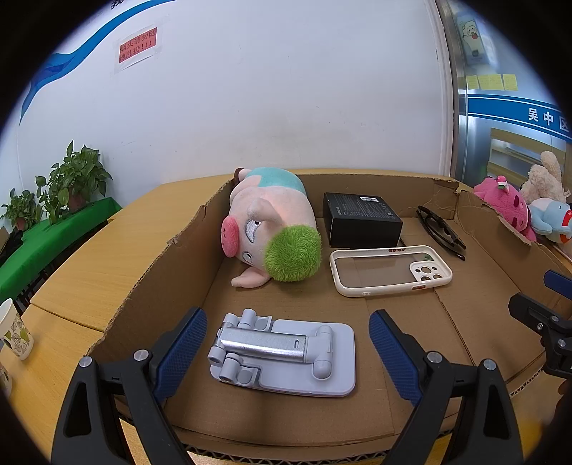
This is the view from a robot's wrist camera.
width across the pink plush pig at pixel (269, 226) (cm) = 9
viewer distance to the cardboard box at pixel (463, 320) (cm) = 16
